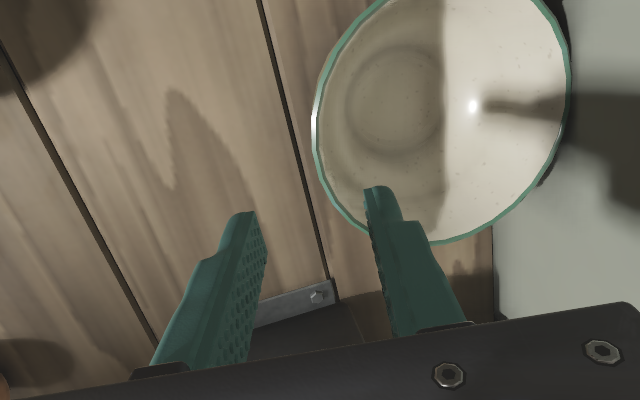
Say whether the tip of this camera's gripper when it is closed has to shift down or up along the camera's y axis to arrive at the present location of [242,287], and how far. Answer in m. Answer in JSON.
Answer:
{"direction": "down", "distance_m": 0.018}

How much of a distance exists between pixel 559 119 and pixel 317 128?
0.466ft

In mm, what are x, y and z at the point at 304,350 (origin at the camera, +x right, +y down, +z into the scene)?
(-12, 112, 295)

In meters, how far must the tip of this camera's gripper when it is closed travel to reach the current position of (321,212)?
0.151

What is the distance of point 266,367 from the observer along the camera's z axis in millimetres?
64

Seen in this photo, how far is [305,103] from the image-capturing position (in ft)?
0.880

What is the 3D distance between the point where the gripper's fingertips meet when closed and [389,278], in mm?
59

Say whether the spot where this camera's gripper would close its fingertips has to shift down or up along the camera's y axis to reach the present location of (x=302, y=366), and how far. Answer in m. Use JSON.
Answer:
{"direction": "down", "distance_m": 0.018}

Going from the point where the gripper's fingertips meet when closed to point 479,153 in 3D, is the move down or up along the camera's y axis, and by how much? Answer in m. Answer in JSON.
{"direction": "up", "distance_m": 0.041}

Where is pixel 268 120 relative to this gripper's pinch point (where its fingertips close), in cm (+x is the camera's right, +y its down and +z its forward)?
(-3.2, -6.2, 11.5)

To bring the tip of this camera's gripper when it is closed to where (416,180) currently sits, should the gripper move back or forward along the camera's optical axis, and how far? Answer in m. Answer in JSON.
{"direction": "forward", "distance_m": 0.131}

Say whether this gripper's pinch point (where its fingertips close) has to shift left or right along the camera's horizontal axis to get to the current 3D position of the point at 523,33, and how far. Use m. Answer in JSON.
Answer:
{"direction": "right", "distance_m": 0.116}

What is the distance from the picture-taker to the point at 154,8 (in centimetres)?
22.9

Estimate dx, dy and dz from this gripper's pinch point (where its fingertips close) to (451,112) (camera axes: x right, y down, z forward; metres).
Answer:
(0.097, -0.071, 0.131)

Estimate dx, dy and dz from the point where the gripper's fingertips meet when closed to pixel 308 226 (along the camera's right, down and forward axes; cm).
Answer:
(-0.6, 1.2, 15.4)

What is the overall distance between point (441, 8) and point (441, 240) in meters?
0.138

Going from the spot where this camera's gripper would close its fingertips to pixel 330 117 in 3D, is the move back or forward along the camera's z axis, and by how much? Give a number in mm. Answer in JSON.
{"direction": "forward", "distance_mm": 101}

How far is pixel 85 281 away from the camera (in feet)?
0.941

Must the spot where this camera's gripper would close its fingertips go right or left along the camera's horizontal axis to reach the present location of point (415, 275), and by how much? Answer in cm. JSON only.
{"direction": "right", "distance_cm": 2.5}

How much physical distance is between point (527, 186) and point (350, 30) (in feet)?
0.473
